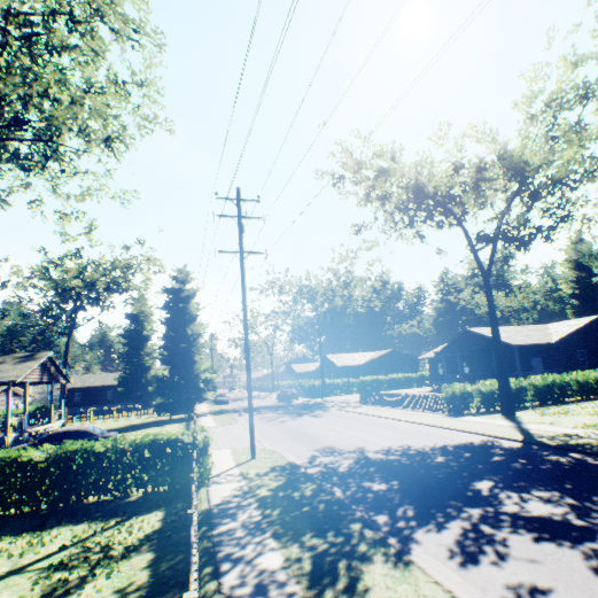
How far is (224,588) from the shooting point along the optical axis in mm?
5529

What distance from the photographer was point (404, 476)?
10870 millimetres

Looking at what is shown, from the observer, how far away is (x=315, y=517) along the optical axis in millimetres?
8058

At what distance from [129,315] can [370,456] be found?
58.7 meters

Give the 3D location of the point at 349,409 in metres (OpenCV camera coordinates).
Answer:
(4.42, 9.72, 31.42)

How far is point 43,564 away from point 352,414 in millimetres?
23190

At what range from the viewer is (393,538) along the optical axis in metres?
6.69

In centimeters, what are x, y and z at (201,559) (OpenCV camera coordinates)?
(-181, 487, 659)

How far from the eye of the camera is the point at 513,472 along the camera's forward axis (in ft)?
34.2

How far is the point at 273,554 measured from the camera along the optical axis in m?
6.47

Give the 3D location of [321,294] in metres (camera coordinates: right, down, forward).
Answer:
(3.34, -0.41, 52.80)

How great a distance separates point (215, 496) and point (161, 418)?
106 ft

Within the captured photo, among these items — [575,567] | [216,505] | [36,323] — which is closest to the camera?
[575,567]

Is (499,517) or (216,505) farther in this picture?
(216,505)

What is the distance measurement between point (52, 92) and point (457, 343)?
3834 centimetres

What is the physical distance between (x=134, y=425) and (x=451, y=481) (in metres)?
31.6

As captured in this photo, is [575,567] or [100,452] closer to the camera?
[575,567]

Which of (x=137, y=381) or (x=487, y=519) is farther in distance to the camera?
(x=137, y=381)

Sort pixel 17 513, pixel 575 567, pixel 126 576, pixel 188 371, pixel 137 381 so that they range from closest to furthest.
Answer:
pixel 575 567 < pixel 126 576 < pixel 17 513 < pixel 188 371 < pixel 137 381

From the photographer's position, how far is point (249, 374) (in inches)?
606

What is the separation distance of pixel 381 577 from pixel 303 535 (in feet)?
7.04

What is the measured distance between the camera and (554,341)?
32568mm

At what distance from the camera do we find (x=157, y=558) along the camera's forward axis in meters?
6.92
